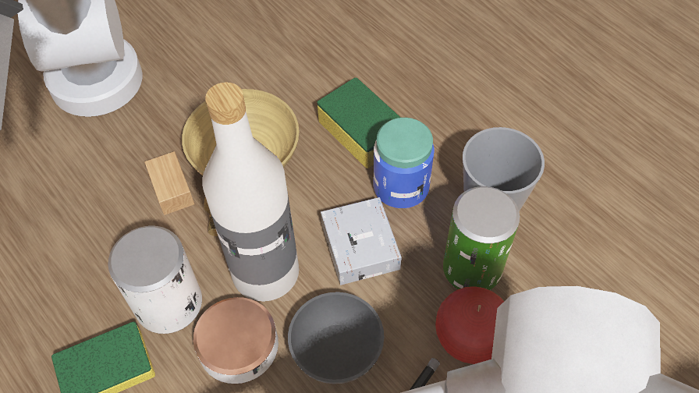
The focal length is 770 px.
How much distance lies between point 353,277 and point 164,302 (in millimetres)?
207

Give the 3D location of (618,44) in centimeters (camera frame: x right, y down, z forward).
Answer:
(36.4, -20.7, 104.2)

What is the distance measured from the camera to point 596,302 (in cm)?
47.4

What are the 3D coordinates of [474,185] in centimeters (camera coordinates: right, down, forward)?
(13.3, -1.2, 81.4)

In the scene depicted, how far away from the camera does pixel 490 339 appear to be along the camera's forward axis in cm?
75.1

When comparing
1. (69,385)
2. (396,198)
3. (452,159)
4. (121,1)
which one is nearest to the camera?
(69,385)

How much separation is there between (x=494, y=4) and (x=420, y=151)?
36.3 cm

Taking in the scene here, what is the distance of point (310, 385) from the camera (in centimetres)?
79.2

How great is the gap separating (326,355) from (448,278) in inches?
6.25

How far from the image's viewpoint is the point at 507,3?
1087mm

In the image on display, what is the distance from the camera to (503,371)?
1.575 ft

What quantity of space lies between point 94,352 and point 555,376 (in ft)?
1.679

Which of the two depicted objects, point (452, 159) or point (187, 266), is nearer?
point (187, 266)

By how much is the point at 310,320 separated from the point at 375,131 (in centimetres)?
24.4

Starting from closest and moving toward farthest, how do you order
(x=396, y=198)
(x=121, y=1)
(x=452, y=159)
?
(x=396, y=198)
(x=452, y=159)
(x=121, y=1)

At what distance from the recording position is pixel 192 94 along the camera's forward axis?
39.60 inches

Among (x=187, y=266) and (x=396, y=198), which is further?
(x=396, y=198)

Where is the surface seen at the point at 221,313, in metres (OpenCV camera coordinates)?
(-0.133, 0.122, 0.799)

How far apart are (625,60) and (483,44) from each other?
0.619 feet

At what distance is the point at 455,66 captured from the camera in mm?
1025

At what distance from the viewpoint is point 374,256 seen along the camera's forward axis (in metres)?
0.837

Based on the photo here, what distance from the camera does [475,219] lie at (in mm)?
755

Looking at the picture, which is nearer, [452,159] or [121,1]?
[452,159]
